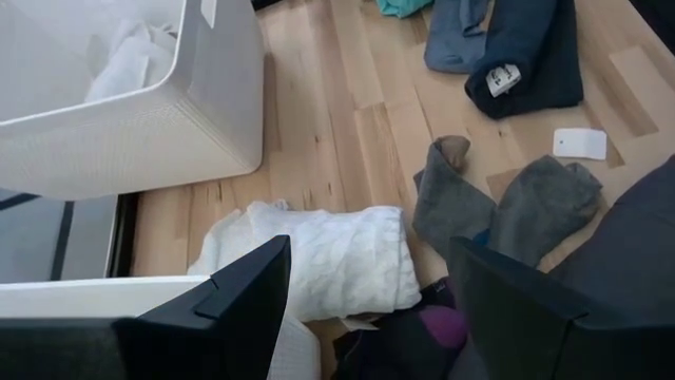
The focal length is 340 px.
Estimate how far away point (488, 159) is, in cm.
38.9
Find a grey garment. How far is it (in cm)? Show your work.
Pixel: (550, 205)
Opposite edges: (512, 183), (566, 237)
Span in the image = sqrt((566 - 512)^2 + (237 - 183)^2) = 76 px
Actual span ≈ 7.1 cm
Distance = focal length * actual span / span in the image = 340 * 7.1 / 76 = 31.8 cm
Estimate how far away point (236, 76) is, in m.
0.41
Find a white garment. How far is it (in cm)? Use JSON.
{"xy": [352, 270], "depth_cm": 30.7}
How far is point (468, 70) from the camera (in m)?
0.44
